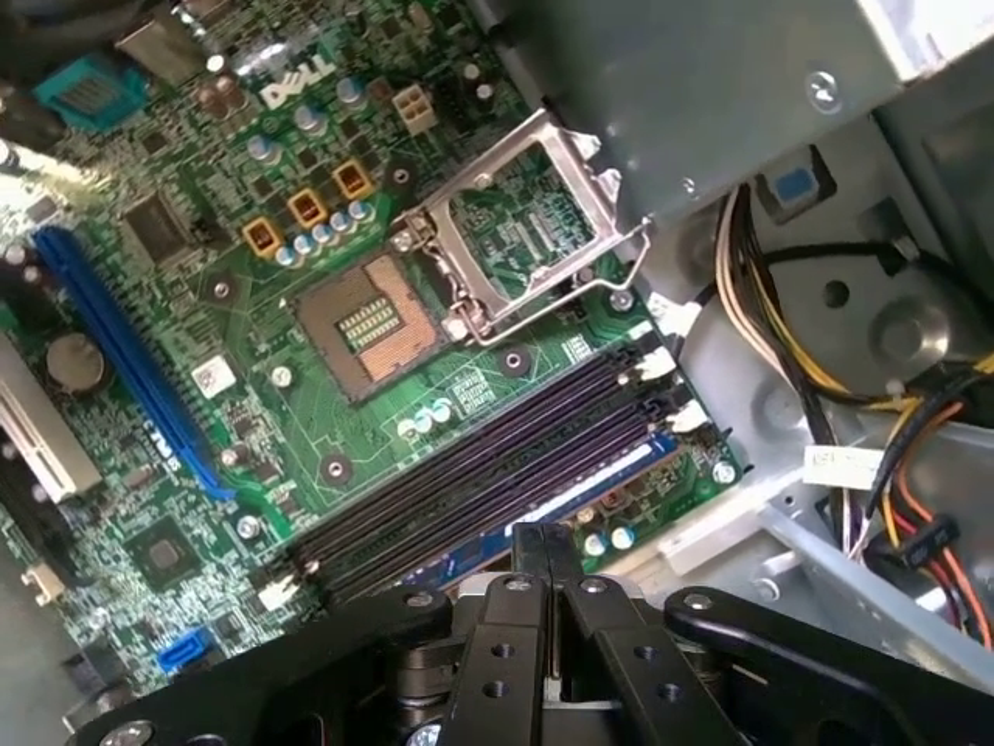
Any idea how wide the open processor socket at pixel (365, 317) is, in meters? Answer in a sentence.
To grasp the open processor socket at pixel (365, 317), the gripper must open about 0.039 meters.
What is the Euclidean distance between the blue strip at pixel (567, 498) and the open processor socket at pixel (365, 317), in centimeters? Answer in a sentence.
In the real scene, the blue strip at pixel (567, 498) and the open processor socket at pixel (365, 317) are separated by 9.3 centimeters, point to point.
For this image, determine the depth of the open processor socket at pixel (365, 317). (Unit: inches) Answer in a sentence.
Along the camera's viewing axis, the open processor socket at pixel (365, 317) is 8.5 inches out.
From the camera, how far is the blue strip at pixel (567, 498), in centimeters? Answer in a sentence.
The blue strip at pixel (567, 498) is at a depth of 19.4 centimeters.
